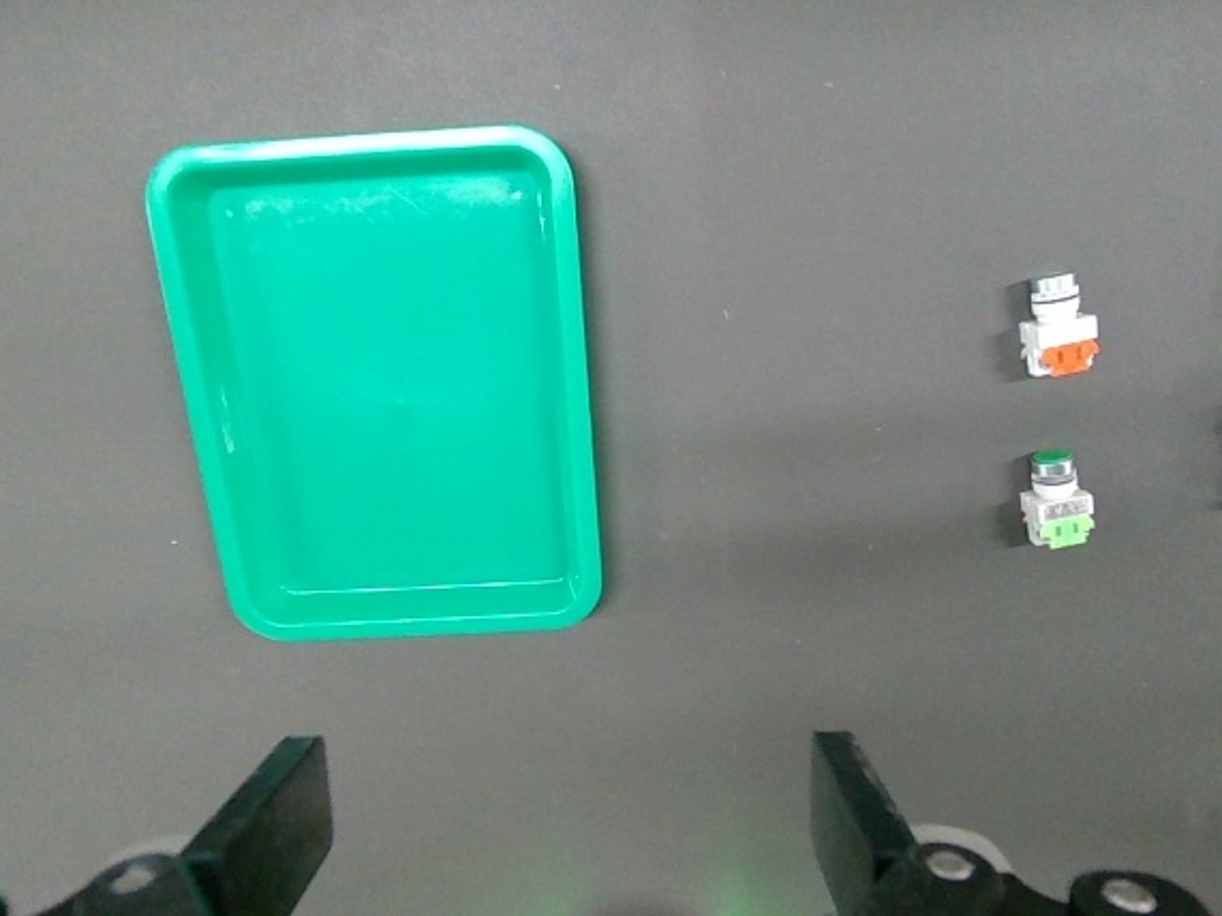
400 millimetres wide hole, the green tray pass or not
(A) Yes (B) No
A
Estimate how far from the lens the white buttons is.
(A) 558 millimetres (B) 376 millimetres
A
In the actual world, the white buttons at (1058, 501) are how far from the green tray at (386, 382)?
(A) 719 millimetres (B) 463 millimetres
B
